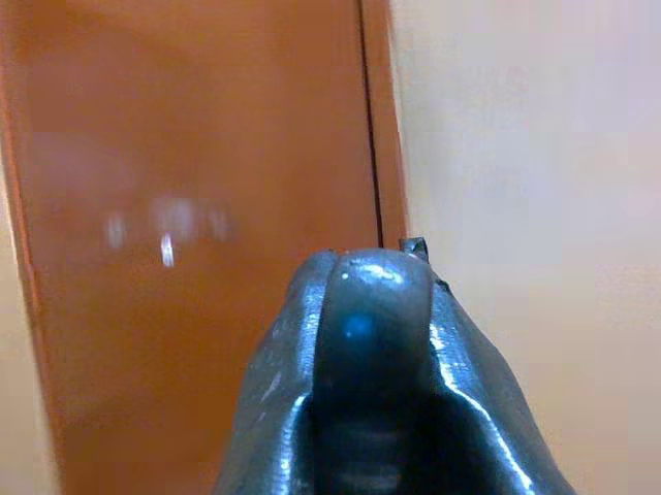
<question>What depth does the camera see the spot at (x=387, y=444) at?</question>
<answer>Somewhere near 5.9 cm.</answer>
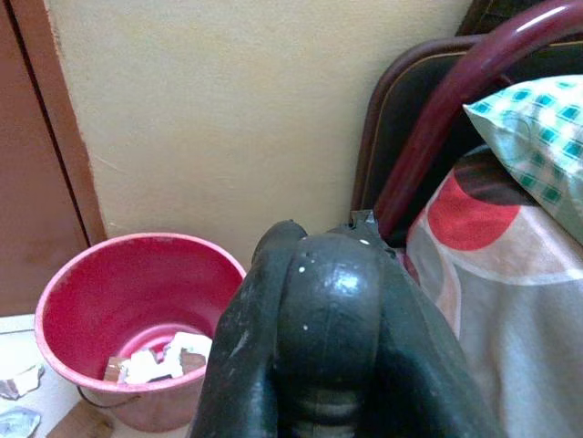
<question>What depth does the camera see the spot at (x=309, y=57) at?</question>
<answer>Somewhere near 49.7 cm.</answer>
